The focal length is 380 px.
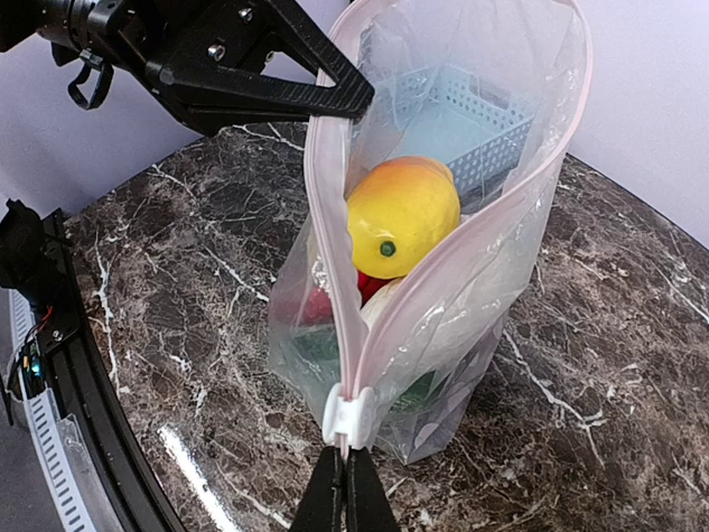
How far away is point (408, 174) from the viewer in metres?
0.17

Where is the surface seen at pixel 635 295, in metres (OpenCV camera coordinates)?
(0.338, 0.034, 0.375)

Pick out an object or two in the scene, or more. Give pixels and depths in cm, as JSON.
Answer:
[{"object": "small white slider", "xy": [347, 418], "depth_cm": 9.0}, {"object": "thin pink zipper", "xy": [332, 221], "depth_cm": 11.8}, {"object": "round yellow toy vegetable", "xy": [402, 217], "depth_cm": 16.2}]

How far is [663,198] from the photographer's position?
0.46 metres

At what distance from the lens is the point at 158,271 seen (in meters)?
0.44

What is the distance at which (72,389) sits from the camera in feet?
1.10

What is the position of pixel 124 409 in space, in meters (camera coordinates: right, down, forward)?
(-0.234, 0.147, 0.325)

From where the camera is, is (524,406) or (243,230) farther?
(243,230)

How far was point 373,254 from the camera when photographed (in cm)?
16.5

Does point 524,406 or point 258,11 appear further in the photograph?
point 524,406

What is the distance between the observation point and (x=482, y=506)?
0.861 feet

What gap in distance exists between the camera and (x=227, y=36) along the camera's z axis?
12.9 centimetres

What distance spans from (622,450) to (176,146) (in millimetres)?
798

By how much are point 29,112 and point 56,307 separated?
32.0 cm

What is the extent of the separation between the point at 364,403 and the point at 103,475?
0.35 meters

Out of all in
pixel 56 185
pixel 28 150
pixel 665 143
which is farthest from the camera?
pixel 56 185

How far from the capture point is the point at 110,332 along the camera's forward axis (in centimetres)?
38.4

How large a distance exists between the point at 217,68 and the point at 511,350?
1.126 ft
